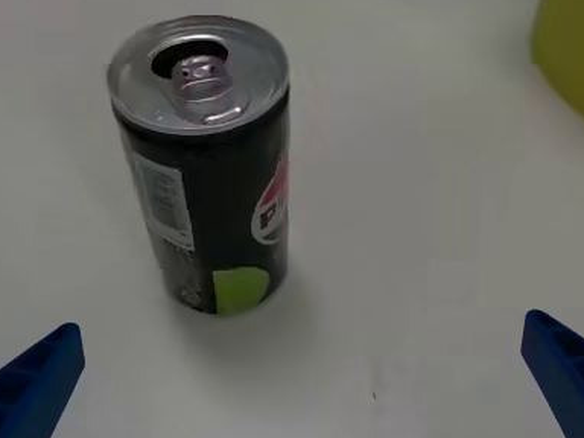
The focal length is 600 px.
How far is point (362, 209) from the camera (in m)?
0.270
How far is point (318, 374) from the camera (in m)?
0.217
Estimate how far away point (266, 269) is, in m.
0.221
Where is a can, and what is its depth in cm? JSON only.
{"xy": [203, 125], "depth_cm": 15.9}
